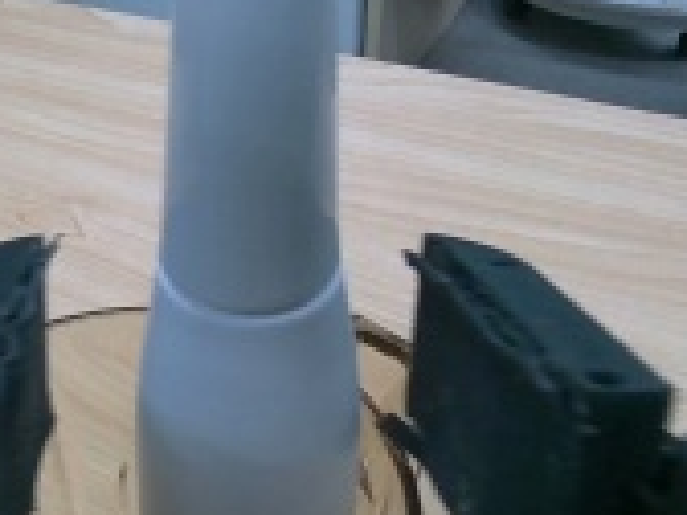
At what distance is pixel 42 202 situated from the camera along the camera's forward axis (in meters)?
0.342

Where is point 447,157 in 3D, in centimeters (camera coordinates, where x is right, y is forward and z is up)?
(4.0, 38.4, 4.1)

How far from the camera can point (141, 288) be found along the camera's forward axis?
1.004 feet

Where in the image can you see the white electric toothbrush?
(243, 373)

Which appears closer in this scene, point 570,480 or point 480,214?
point 570,480

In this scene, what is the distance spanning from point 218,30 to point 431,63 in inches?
65.65

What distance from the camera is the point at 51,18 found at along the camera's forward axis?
484mm

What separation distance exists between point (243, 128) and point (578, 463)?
0.037m

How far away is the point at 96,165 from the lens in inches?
14.40

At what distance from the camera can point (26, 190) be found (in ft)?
1.144

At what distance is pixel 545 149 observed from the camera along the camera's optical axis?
15.38 inches

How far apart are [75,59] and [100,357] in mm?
330

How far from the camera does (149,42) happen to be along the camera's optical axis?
46.5 cm

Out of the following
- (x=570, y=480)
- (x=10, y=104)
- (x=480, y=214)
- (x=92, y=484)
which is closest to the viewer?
(x=570, y=480)

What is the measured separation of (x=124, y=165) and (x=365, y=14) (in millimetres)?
1122

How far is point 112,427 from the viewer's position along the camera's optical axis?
0.542 feet

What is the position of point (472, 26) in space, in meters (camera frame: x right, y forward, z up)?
(0.239, 1.820, 0.452)

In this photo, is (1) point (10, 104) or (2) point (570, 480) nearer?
(2) point (570, 480)
